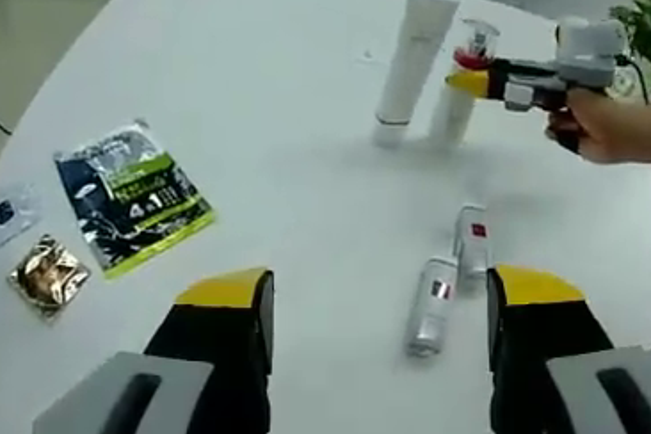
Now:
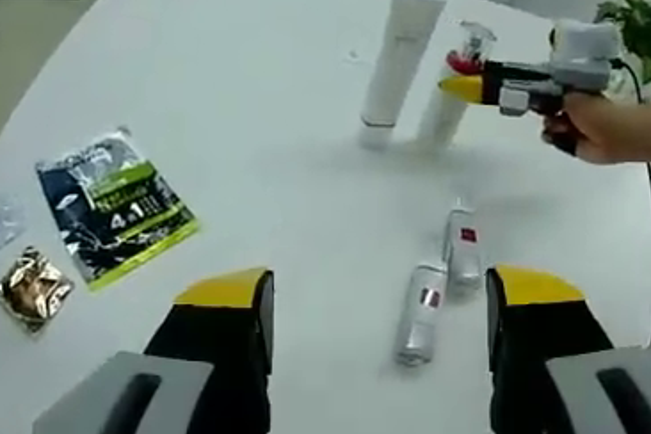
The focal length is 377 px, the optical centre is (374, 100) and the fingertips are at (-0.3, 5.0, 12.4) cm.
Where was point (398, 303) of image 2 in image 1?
[407, 300]
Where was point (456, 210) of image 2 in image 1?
[467, 207]
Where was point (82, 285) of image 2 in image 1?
[99, 272]
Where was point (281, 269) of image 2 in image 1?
[282, 269]
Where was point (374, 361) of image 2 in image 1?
[382, 355]
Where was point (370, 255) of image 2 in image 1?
[382, 250]
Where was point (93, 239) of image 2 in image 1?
[111, 228]
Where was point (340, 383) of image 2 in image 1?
[350, 375]
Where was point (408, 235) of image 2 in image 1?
[418, 231]
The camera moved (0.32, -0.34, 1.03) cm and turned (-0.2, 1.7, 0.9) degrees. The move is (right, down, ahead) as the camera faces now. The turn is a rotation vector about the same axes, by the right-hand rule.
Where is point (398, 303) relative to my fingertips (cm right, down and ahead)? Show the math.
In image 1: (407, 300)
Lens distortion: too large to triangulate
Depth by eye ≈ 28.1 cm
Right of the camera ≈ 2.0 cm
Down from the camera ≈ 16.9 cm
Offset = (right, down, depth) - fingertips = (2.0, 16.9, 28.1) - (-0.3, 5.0, 12.4) = (2.3, 11.9, 15.7) cm
Between the fingers? no
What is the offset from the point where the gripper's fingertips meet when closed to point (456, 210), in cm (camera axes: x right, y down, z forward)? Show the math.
In image 1: (467, 207)
Lens distortion: small
With the camera's turn undone = (467, 207) rotated by (0.2, -1.7, -0.9) degrees = (457, 203)
Disparity in y = 203 - 210 = -7 px, too small to triangulate
Depth by eye ≈ 35.8 cm
Right of the camera ≈ 8.1 cm
Down from the camera ≈ 11.0 cm
Offset = (right, down, depth) - fingertips = (8.1, 11.0, 35.8) - (-0.3, 5.0, 12.4) = (8.4, 6.0, 23.4) cm
Between the fingers? no
